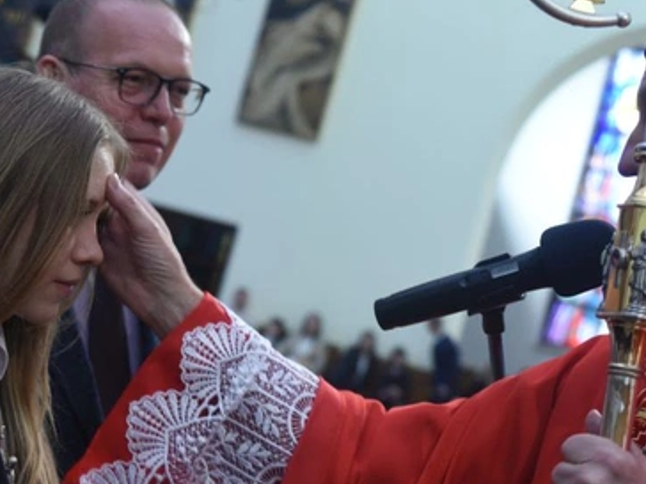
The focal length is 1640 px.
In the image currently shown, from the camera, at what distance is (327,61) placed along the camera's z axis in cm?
1382

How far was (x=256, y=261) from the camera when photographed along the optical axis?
13.9 metres

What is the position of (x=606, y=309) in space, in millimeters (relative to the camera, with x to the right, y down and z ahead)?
(275, 65, 1585)

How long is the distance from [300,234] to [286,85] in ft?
4.17

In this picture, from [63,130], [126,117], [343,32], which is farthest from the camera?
[343,32]

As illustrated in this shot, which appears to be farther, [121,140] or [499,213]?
[499,213]

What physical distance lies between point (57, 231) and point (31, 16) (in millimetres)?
12516

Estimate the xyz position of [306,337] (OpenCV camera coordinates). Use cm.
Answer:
(-14, 79, 1364)

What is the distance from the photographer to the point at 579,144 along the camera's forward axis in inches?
622

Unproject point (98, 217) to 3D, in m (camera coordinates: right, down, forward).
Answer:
(-0.28, -0.03, 2.07)

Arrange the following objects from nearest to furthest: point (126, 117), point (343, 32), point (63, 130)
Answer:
point (63, 130) < point (126, 117) < point (343, 32)

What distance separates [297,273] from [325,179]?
0.83m

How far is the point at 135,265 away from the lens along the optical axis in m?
2.15

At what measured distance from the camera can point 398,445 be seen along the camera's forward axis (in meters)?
2.19

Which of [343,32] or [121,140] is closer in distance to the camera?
[121,140]

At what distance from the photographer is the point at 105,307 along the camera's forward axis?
259 centimetres

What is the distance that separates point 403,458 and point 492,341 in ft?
0.70

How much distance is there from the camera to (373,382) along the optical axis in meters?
13.4

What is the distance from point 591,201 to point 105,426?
13.9 meters

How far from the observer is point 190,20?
13.7m

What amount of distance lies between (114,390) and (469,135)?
37.4ft

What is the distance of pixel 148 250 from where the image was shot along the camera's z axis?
6.97ft

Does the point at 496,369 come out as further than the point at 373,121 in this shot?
No
